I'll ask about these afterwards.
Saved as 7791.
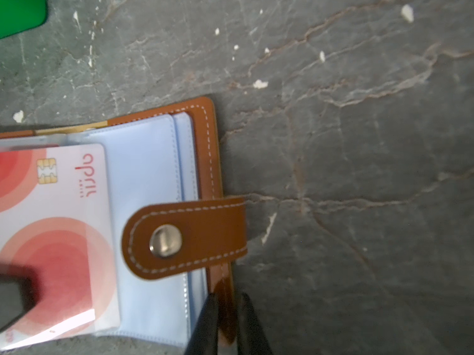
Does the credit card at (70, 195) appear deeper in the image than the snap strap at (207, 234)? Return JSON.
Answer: {"estimate": true}
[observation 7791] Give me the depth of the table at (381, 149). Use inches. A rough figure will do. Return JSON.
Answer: {"estimate_in": 3}
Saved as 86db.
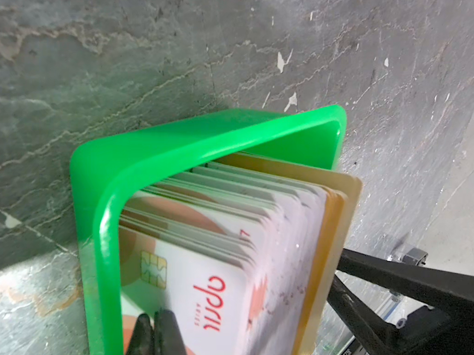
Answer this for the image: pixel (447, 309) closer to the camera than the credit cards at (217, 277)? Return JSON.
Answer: {"estimate": false}
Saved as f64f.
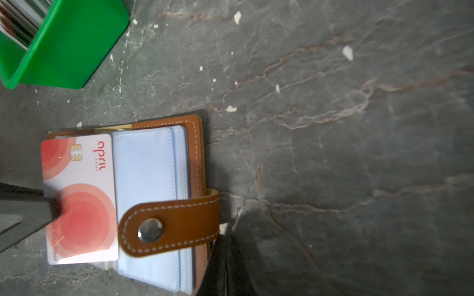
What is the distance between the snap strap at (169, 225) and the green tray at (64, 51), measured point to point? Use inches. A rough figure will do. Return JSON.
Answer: {"estimate_in": 5}
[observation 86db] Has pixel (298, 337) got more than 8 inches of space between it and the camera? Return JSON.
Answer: {"estimate": false}
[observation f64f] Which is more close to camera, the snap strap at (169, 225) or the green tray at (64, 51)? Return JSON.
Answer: {"estimate": "snap strap"}
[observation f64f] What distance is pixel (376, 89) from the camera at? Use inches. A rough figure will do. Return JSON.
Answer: {"estimate_in": 3}
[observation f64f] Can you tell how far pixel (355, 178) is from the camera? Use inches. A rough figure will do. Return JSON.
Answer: {"estimate_in": 3}
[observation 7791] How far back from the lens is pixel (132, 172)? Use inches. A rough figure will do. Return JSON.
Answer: {"estimate_in": 4}
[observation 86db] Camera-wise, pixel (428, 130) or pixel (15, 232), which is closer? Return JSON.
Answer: {"estimate": "pixel (15, 232)"}
